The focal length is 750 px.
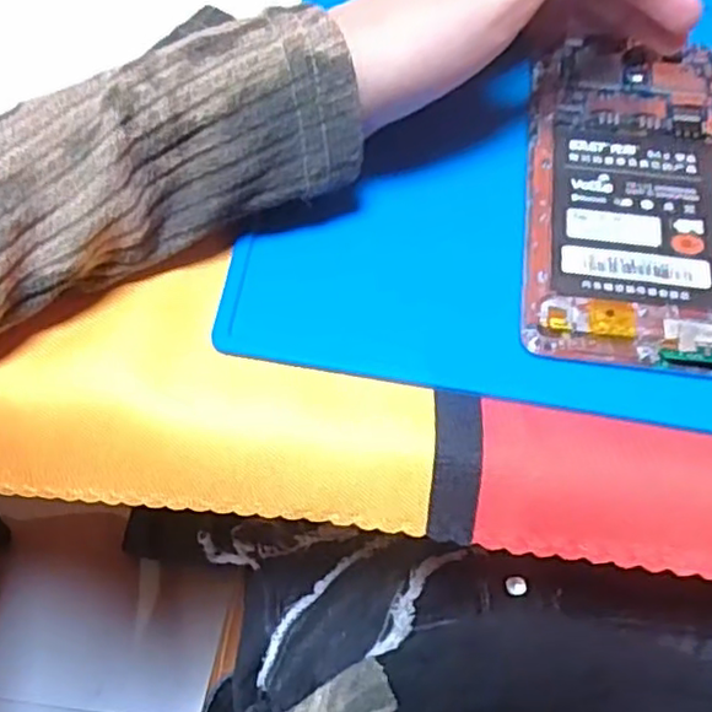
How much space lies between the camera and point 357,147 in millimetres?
249

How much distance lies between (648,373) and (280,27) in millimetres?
153

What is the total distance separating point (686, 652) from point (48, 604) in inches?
32.65

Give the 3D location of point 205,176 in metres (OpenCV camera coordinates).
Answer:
(-0.048, -0.055, 0.240)

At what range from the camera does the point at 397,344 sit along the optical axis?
0.831 ft

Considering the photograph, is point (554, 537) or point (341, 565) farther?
point (341, 565)

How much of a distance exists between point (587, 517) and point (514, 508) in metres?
0.022

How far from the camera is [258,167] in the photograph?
0.796ft

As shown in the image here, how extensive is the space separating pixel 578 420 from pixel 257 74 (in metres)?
0.141

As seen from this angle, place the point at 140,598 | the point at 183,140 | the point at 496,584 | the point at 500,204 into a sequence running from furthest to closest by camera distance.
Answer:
1. the point at 140,598
2. the point at 496,584
3. the point at 500,204
4. the point at 183,140

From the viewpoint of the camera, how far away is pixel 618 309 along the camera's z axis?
0.846 feet

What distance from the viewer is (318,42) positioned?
23.7cm

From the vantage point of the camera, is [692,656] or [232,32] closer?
[232,32]

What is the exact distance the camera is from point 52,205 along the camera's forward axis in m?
0.218

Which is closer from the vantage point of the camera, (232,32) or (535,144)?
(232,32)

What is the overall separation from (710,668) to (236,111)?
0.850ft

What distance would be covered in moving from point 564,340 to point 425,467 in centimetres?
6.0

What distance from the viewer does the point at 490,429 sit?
240mm

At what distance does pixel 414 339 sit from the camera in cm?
25.4

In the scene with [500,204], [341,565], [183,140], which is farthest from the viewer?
[341,565]

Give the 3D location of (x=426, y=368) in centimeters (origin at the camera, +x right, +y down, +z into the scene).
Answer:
(2.1, 0.5, 24.8)

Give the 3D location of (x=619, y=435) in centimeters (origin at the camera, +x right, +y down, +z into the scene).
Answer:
(7.8, 2.6, 24.1)

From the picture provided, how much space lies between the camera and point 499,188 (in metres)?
0.285
